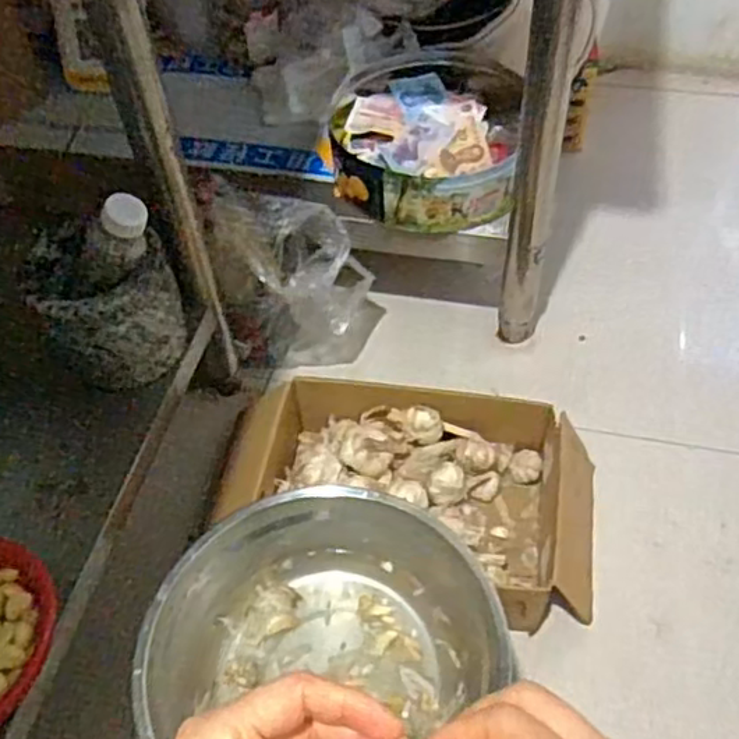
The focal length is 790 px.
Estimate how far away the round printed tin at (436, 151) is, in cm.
102.1
